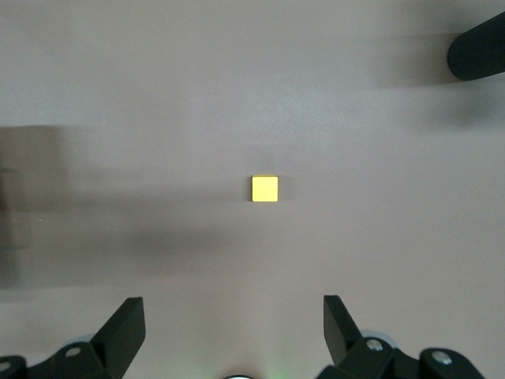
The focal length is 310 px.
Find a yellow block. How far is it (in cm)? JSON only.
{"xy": [265, 185], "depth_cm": 61.9}
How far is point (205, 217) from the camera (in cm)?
67.3
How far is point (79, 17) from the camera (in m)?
0.60
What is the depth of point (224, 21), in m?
0.61
